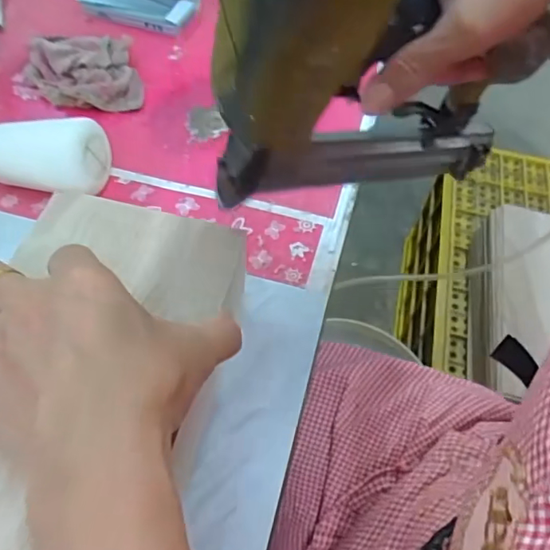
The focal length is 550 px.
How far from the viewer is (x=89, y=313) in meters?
0.228

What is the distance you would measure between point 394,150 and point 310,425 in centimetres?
22.9

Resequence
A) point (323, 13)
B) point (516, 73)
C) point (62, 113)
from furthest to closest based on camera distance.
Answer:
point (62, 113), point (516, 73), point (323, 13)

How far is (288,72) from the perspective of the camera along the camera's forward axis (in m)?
0.232

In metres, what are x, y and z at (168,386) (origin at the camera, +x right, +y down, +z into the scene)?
(-0.042, 0.044, 0.216)

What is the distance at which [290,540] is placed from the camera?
44.1cm

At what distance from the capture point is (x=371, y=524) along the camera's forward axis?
14.63 inches

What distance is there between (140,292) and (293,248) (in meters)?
0.178

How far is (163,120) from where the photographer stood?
21.64 inches

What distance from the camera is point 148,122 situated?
0.546 meters

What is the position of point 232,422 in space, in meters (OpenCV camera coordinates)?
(-0.028, 0.098, 0.362)

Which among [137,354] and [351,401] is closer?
[137,354]

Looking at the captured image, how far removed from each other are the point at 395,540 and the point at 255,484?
0.315 feet

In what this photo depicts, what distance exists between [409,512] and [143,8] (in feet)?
2.065

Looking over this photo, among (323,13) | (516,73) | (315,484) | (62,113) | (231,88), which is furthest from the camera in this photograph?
(62,113)

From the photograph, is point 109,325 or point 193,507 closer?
point 109,325

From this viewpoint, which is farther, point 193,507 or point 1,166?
point 1,166

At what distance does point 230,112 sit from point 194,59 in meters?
0.393

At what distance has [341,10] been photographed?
0.707 ft

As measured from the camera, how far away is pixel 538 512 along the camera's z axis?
16.9 centimetres

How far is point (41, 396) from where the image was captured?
21.1 centimetres

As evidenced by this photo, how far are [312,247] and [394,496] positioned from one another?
0.202 m

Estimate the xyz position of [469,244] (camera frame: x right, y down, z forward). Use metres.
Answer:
(0.358, -0.056, 1.001)
